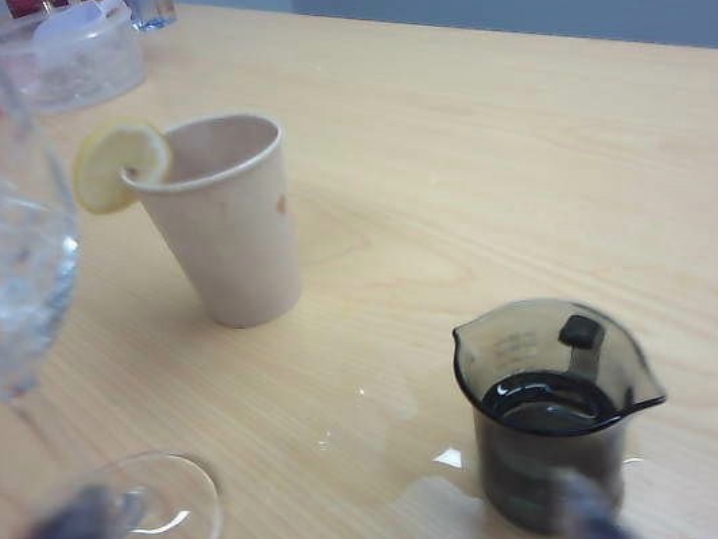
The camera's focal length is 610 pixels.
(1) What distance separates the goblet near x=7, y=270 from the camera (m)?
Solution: 0.150 m
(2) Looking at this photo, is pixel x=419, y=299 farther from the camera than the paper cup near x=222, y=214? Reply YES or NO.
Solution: YES
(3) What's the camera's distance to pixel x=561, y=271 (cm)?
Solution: 32.1 cm
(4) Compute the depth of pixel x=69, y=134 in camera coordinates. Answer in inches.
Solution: 23.7 in
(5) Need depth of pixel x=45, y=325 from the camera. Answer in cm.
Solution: 15.8 cm
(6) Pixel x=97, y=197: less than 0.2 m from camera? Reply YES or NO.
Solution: NO
